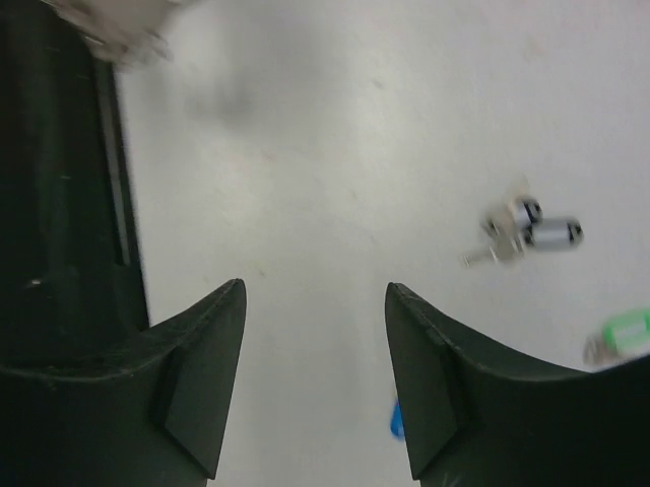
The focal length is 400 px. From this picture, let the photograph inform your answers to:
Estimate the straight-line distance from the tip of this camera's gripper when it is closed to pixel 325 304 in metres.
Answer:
0.206

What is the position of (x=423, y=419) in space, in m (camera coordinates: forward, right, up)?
(0.097, 0.024, -0.043)

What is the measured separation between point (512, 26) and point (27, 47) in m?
0.417

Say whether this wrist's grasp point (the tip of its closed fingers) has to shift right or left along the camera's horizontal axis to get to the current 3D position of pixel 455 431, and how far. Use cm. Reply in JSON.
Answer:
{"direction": "right", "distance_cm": 2.8}

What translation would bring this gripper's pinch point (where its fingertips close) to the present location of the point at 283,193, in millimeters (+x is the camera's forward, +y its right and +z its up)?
(198, -31, 61)

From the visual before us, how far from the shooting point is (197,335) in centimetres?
9.3

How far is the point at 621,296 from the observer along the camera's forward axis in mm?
337

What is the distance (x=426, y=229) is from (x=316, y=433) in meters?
0.208

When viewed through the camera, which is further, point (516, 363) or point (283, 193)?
point (283, 193)

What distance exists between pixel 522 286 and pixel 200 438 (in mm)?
318

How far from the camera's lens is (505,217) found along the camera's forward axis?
334 millimetres

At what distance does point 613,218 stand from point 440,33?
213 mm

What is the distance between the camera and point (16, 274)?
1.201 feet

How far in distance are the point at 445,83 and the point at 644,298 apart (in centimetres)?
24.9

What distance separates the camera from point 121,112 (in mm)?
354

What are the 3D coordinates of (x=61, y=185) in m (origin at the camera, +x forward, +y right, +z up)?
(0.359, -0.237, 0.052)

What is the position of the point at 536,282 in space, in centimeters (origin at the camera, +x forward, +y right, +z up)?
(34.0, 18.3, -3.5)

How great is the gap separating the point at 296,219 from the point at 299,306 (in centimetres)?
7.7

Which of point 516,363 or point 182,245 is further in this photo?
point 182,245

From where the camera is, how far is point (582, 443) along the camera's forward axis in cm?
4.5

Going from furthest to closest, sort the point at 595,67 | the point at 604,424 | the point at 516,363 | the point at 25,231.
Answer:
the point at 25,231
the point at 595,67
the point at 516,363
the point at 604,424

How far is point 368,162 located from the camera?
0.341 metres

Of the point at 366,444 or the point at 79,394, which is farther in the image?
the point at 366,444

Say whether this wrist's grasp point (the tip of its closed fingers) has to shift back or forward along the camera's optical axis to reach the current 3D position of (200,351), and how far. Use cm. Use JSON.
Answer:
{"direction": "back", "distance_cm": 5.5}

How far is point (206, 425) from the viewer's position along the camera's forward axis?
10.0 cm

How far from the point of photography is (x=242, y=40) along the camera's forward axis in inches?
13.33

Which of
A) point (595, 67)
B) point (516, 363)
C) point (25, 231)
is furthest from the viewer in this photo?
point (25, 231)
